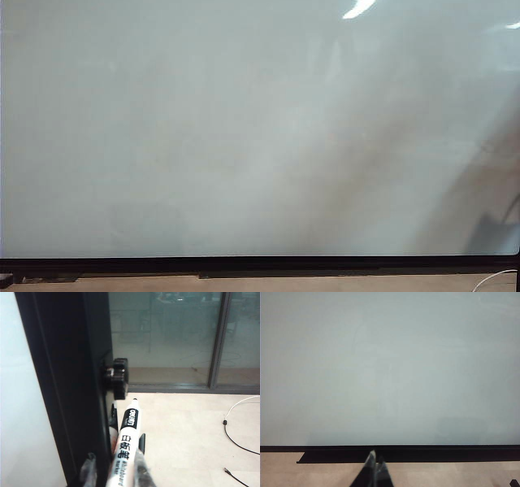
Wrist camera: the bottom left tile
The longest measurement of the black knob-like bracket at (x=115, y=375) is around 2.1 cm.
The black knob-like bracket at (x=115, y=375) has a depth from the camera of 9.0 cm.
Taking depth into account, the black knob-like bracket at (x=115, y=375) and the pen at (x=129, y=422) are 5.6 cm apart.
